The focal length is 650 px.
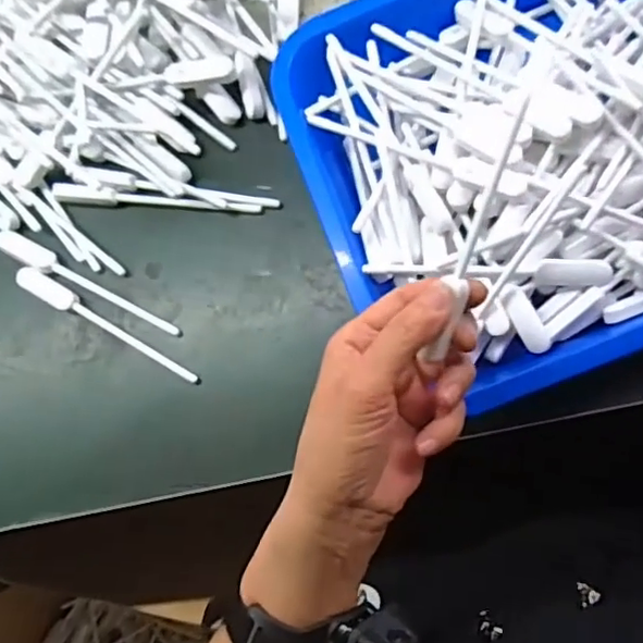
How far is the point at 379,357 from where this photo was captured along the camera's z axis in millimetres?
286

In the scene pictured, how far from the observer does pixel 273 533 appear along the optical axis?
1.037ft

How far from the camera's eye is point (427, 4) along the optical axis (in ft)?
1.40

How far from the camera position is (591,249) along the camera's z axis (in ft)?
1.22

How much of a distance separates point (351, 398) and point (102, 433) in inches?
9.50

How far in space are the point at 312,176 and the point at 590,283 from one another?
0.18 metres

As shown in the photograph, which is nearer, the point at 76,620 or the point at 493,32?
the point at 493,32

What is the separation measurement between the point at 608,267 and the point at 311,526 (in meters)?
0.22

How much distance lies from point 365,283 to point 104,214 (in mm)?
205

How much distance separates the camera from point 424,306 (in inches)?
11.63

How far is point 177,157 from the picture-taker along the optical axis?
470 millimetres

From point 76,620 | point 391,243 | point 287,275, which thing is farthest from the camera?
point 76,620

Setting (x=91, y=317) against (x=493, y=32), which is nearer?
(x=493, y=32)

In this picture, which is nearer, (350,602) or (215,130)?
(350,602)

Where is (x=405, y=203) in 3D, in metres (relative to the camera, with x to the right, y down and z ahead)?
(0.053, -0.071, 0.400)

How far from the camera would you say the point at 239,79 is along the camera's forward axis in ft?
1.53

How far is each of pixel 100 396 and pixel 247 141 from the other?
0.20 meters

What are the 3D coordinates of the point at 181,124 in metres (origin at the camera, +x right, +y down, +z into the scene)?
(-0.091, -0.131, 0.472)

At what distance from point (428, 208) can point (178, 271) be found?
0.18m

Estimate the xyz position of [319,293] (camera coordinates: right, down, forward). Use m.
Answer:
(0.001, -0.017, 0.438)

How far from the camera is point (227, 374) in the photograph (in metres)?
0.44

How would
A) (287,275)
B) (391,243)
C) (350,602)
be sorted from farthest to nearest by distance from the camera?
(287,275)
(391,243)
(350,602)

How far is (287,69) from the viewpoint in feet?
1.40
